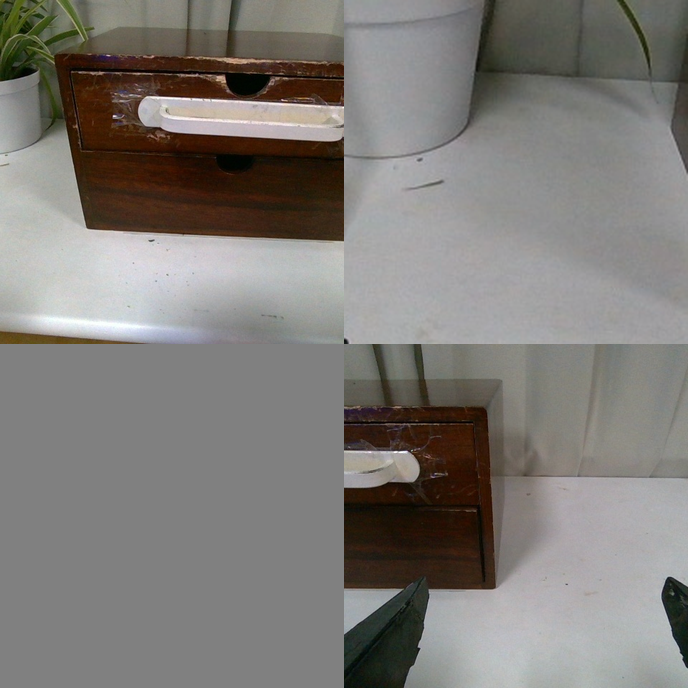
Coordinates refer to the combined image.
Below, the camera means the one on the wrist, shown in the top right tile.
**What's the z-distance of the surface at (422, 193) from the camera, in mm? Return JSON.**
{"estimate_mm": 466}

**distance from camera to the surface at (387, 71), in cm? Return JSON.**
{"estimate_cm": 46.0}

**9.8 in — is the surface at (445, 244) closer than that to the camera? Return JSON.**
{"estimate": false}

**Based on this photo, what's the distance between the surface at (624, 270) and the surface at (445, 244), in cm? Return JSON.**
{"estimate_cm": 11.3}

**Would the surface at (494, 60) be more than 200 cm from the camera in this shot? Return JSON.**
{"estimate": false}

